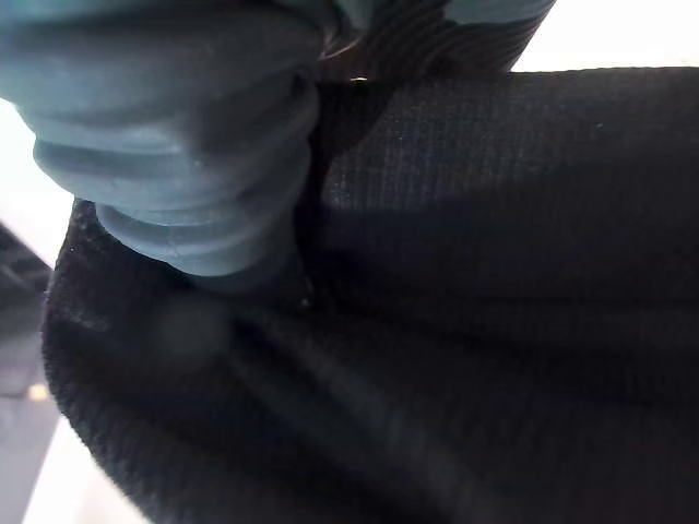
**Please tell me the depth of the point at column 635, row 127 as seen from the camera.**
Approx. 6.3 cm.

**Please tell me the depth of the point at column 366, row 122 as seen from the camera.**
Approx. 7.0 cm.

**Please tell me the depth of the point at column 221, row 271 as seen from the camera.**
Approx. 6.5 cm.

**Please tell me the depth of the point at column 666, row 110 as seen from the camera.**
Approx. 6.2 cm.

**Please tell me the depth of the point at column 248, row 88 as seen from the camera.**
Approx. 4.5 cm.

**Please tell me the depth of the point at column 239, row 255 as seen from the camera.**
Approx. 6.3 cm.

